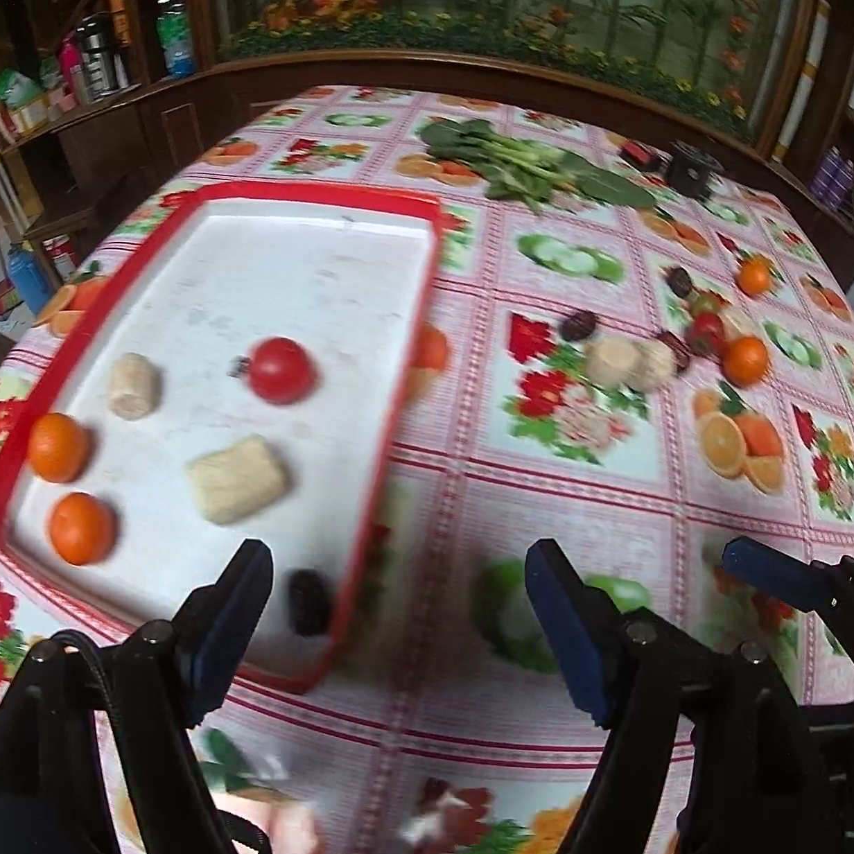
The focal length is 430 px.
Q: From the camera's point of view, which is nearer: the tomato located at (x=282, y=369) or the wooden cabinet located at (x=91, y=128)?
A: tomato
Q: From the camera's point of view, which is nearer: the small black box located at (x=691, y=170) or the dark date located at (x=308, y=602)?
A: dark date
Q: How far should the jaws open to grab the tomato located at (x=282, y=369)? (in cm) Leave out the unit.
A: 3.1
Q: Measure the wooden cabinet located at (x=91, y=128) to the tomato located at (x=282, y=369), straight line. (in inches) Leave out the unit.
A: 60.1
